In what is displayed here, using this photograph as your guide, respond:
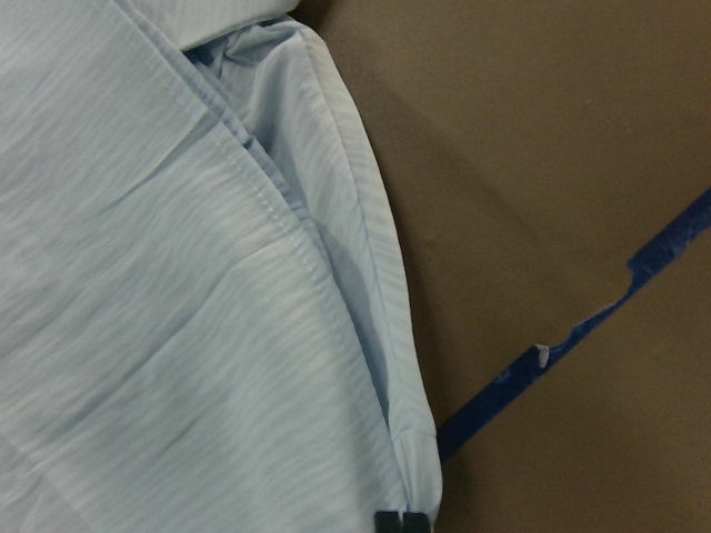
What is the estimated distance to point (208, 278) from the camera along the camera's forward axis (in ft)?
0.69

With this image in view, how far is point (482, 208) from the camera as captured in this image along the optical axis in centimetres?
19.2

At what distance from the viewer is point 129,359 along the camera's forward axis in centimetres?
21.3

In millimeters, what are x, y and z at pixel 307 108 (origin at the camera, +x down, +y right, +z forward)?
(-59, -19, 195)

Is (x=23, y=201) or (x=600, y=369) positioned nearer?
(x=600, y=369)

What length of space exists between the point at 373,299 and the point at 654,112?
0.397 feet

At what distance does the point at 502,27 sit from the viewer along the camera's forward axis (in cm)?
19.5

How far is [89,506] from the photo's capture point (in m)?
0.21

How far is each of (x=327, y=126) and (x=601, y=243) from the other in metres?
0.11

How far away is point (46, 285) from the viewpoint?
0.728 feet

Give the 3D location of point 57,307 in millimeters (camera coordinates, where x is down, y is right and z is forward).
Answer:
(18, -129, 220)

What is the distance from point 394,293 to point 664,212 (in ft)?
0.33

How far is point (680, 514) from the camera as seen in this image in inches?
6.85

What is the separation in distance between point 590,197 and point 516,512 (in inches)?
4.59

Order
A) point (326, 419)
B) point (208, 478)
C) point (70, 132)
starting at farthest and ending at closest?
point (70, 132), point (208, 478), point (326, 419)

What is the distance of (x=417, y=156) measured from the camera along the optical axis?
197 millimetres

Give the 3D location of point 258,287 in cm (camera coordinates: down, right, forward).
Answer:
(0.8, -3.8, 19.5)

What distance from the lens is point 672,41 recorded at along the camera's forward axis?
0.18 meters

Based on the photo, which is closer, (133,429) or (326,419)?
(326,419)

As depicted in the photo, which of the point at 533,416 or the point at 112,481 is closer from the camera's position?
the point at 533,416

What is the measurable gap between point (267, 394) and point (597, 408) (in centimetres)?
11.8

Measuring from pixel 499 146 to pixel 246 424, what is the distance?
0.14 m

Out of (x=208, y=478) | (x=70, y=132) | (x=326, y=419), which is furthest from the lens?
(x=70, y=132)
